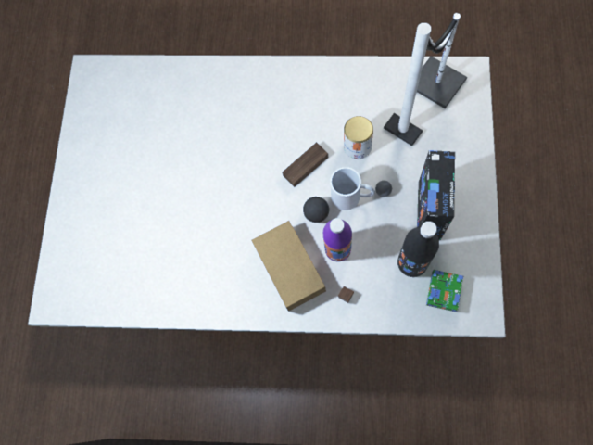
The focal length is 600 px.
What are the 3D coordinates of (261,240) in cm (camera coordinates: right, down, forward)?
(-8.4, 4.4, 146.1)

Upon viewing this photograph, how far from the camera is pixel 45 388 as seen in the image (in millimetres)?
2141

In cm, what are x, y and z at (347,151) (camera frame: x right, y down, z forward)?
(13.3, -18.3, 154.8)

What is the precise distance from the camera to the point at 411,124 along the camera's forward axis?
157.3 cm

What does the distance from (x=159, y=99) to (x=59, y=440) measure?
123.9 cm

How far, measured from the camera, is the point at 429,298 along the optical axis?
4.676 feet

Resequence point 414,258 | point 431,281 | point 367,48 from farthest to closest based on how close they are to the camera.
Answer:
point 367,48
point 431,281
point 414,258

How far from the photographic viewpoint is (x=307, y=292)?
1416 mm

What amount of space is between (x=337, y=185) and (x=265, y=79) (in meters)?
0.375

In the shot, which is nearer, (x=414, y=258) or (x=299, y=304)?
(x=414, y=258)

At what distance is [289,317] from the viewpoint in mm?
1466

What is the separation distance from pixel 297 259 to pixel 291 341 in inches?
29.82

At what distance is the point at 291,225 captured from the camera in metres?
1.466

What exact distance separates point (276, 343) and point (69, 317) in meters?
0.808

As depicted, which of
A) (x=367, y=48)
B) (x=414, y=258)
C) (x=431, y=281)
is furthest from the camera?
(x=367, y=48)

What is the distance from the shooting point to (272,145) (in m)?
1.603

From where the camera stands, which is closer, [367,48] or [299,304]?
[299,304]

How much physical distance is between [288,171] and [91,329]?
1.093 m

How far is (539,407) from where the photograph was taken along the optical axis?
1992mm

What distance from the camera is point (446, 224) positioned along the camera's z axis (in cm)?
136.0

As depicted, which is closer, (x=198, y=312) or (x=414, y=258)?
(x=414, y=258)

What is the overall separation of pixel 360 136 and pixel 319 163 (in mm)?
145

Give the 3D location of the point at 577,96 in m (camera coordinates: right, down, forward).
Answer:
(1.100, -0.491, 2.307)
